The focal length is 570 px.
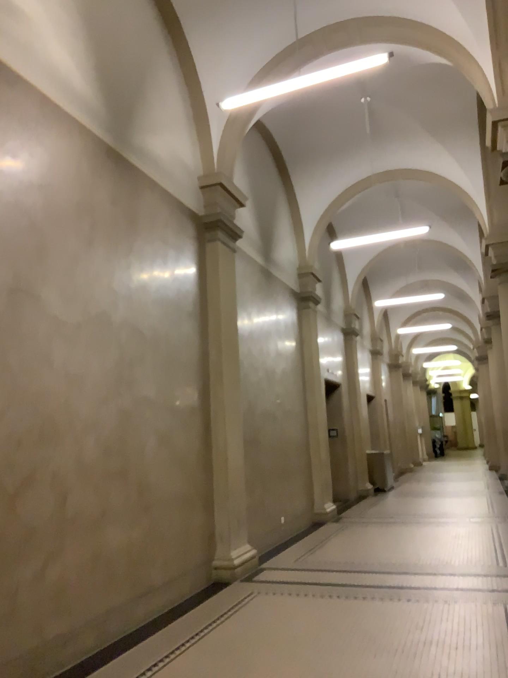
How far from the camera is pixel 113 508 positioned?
185 inches

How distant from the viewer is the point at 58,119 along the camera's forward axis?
456 cm

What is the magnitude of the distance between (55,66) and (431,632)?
5205 mm

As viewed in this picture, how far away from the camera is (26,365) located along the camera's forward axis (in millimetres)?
3881

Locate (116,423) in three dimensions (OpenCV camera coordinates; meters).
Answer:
(-1.16, 0.78, 4.84)

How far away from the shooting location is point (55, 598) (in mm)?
3926

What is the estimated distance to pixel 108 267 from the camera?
4.97 metres

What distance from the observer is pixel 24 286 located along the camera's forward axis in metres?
3.94

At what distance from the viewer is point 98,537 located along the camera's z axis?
4445 mm

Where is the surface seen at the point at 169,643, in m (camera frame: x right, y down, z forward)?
(-0.63, 2.34, 4.27)

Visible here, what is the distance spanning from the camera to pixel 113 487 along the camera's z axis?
4.72 meters

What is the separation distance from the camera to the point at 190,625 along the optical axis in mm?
4609

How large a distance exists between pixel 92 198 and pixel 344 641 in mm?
4030

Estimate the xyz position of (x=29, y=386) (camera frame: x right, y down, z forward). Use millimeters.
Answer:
(-1529, 375, 3887)
